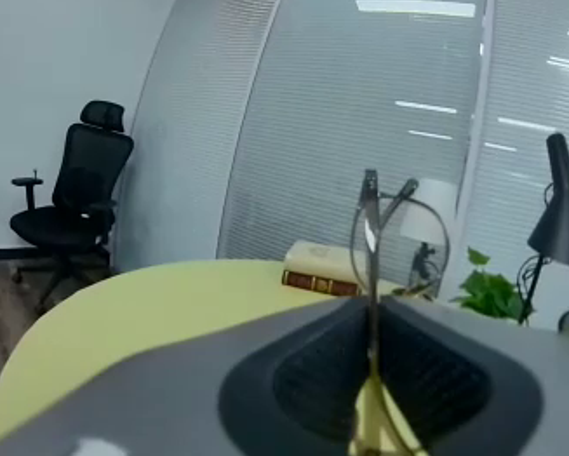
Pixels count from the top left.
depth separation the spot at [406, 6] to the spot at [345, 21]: 160 millimetres
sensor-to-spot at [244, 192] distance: 1330 millimetres
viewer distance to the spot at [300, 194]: 1168 millimetres
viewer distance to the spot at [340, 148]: 1051 millimetres
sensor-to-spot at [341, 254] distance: 809 millimetres
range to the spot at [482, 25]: 655 millimetres
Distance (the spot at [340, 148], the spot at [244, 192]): 534 millimetres
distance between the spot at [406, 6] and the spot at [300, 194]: 1009 millimetres
